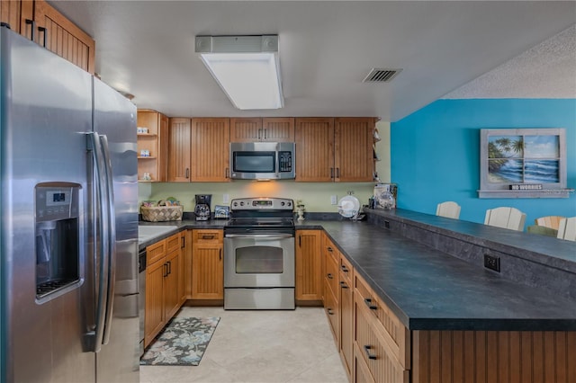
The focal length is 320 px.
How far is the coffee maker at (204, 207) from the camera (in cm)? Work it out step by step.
Endpoints: (203, 194), (202, 221)
Actual size ≈ 33.7 cm
Size in the image = sqrt((203 - 202)^2 + (221 - 194)^2) = 27 px
Depth = focal length * actual size / size in the image = 320 * 33.7 / 27 = 399.4 cm
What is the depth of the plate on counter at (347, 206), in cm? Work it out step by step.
Endpoints: (349, 194), (349, 218)
Actual size ≈ 29.7 cm
Size in the image = 218 - 194 = 24 px
Depth = focal length * actual size / size in the image = 320 * 29.7 / 24 = 396.0 cm
